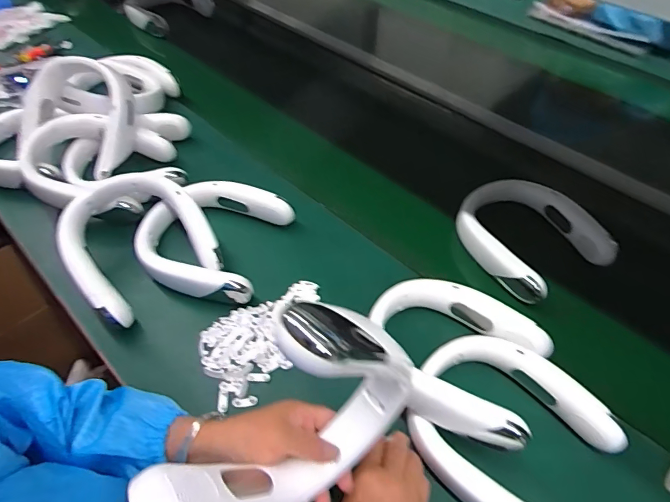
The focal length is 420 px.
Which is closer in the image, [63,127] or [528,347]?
[528,347]

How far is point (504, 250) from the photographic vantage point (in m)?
0.633

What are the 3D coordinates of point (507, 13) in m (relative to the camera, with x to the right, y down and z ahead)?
(0.526, -0.726, 1.272)

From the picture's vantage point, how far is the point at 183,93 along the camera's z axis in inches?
33.61

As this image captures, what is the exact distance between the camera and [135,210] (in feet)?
2.067

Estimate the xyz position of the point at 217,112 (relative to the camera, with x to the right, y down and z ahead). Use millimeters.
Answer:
(-243, -285, 861)

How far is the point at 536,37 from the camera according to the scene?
49.49 inches

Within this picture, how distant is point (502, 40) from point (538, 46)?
110mm

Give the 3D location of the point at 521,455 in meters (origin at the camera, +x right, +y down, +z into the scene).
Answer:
(0.251, 0.275, 0.562)

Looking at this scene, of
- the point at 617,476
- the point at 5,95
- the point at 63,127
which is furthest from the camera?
the point at 5,95

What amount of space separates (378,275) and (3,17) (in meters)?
1.001

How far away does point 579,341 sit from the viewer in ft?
1.969

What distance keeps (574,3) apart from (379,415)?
1.379 metres

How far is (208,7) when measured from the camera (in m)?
1.086

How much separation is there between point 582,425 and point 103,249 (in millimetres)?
682

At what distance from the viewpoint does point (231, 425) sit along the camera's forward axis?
1.255 feet

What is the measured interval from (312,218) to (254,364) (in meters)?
0.272

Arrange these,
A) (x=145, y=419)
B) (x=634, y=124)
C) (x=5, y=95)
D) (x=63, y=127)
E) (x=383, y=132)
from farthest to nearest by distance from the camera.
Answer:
(x=383, y=132) → (x=634, y=124) → (x=5, y=95) → (x=63, y=127) → (x=145, y=419)

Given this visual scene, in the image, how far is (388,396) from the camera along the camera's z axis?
0.383 m

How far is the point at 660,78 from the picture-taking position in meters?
1.114

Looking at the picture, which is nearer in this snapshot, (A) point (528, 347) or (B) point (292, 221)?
(A) point (528, 347)

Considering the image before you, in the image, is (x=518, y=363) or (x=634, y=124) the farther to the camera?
(x=634, y=124)

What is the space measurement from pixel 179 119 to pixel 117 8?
0.642 meters
